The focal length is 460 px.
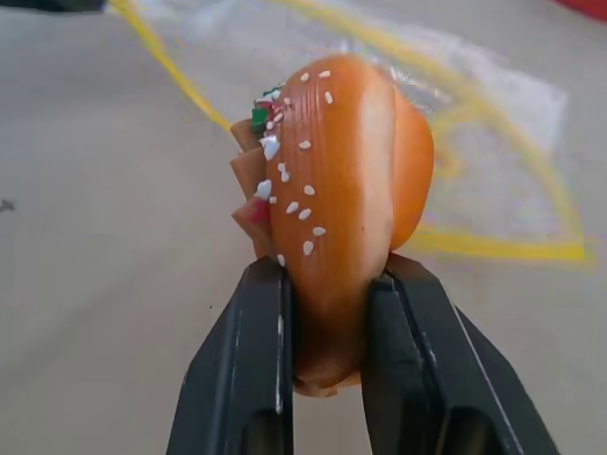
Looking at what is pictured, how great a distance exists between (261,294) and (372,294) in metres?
0.02

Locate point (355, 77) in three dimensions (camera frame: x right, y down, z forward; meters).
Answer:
(0.009, -0.027, 0.083)

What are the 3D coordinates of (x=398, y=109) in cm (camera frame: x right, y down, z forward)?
(1.8, -2.3, 8.9)

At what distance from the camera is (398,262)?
3.22 inches

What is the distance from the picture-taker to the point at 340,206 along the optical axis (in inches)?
2.96

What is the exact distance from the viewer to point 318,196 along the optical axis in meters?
0.08

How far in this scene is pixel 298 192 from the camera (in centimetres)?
7.9

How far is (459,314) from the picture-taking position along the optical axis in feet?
0.23

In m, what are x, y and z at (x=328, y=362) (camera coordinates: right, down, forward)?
(0.004, 0.023, 0.077)

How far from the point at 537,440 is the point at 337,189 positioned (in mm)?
44

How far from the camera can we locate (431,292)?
7.3 cm

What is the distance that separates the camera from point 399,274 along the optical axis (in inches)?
3.07

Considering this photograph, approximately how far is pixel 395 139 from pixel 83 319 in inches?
4.60

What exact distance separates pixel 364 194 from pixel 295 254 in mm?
15

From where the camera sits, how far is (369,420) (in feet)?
0.25

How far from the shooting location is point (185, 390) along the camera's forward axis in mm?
62
